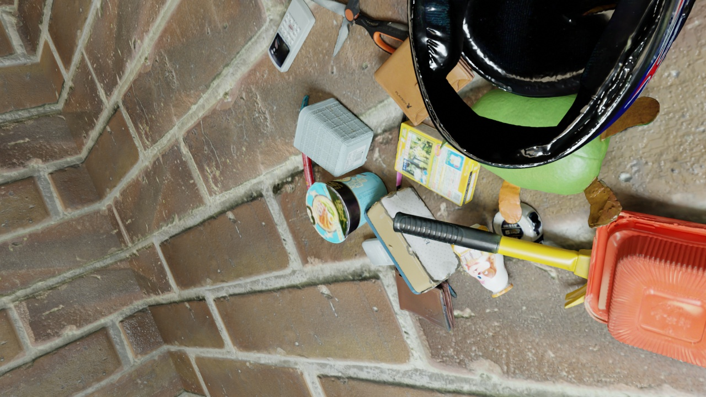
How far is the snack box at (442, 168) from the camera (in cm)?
78.5
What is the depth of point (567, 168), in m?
0.571
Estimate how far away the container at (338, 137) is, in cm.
90.4
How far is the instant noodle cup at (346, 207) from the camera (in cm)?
90.5
